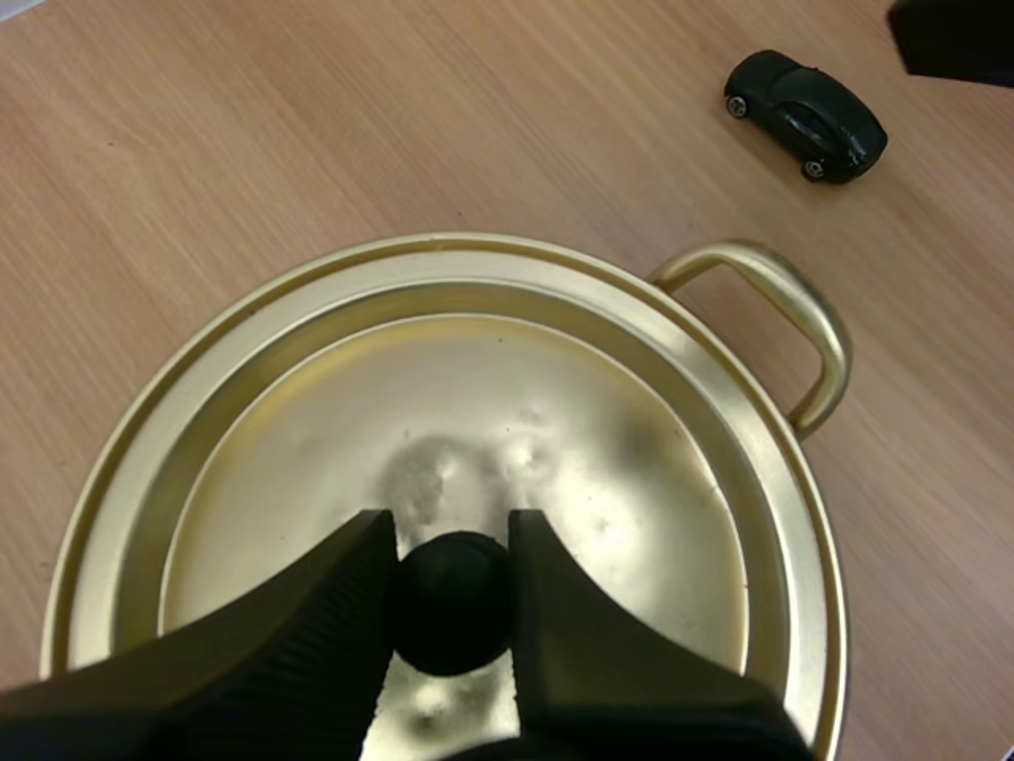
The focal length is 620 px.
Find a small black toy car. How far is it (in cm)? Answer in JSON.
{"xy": [804, 107], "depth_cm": 23.9}
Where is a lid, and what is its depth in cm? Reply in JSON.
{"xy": [455, 381], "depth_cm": 16.3}
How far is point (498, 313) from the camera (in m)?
0.162
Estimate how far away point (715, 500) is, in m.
0.155
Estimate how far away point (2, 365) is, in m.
0.214
